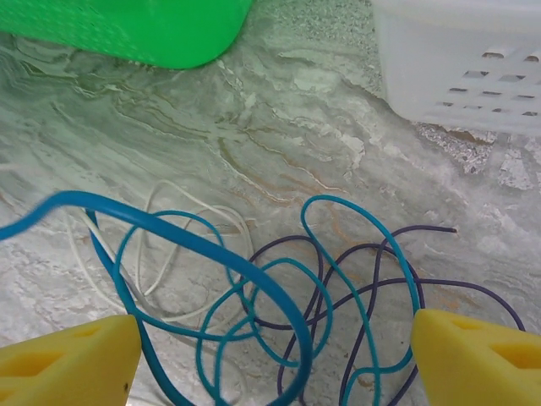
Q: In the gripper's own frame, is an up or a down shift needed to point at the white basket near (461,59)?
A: up
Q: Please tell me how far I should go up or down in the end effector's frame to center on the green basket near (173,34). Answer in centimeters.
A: up by 7.8 cm
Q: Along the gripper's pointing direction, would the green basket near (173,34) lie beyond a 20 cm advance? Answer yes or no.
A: no
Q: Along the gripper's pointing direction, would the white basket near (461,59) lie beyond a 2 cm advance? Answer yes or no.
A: yes
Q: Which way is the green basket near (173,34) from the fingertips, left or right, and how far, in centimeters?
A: left by 4.5 cm
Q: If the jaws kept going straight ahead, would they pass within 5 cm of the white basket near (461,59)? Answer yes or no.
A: no
